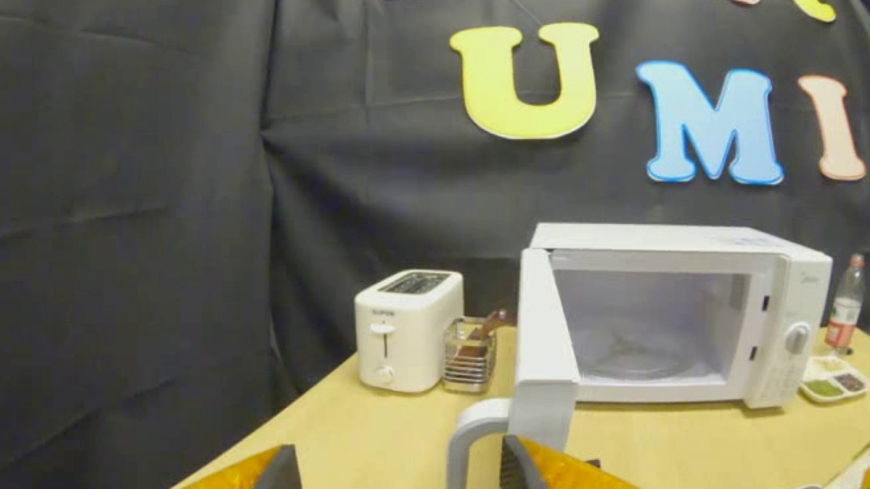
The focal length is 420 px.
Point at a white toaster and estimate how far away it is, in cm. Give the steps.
Location: (412, 304)
Edge pixels: (356, 330), (445, 330)
Span in the image = 445 - 356 = 89 px
Physical span ~ 14.3 cm
Depth = focal length * physical span / span in the image = 420 * 14.3 / 89 = 67.5 cm
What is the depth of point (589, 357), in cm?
60.2
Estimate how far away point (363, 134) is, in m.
1.003
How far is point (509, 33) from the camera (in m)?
0.867
